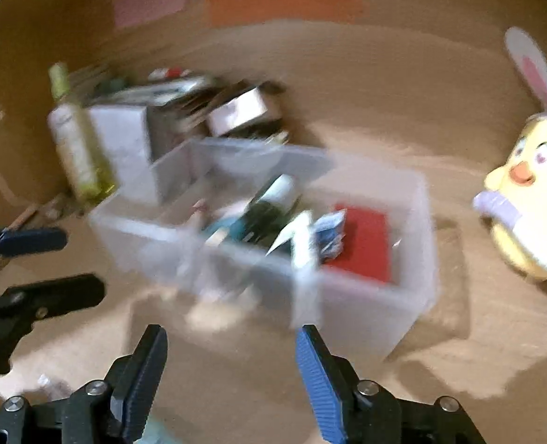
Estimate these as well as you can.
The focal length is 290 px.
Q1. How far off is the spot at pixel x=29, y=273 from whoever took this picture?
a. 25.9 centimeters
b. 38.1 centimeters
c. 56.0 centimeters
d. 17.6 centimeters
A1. a

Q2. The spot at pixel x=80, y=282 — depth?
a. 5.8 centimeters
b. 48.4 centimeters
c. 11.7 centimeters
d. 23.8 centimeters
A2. c

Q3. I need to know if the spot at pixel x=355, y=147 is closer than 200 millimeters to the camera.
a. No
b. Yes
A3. a

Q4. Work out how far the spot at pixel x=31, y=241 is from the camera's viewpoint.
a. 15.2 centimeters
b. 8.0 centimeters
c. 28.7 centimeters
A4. a

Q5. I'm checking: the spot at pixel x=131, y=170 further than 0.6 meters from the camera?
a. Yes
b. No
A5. b

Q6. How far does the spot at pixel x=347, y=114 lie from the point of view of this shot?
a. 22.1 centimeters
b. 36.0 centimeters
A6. b

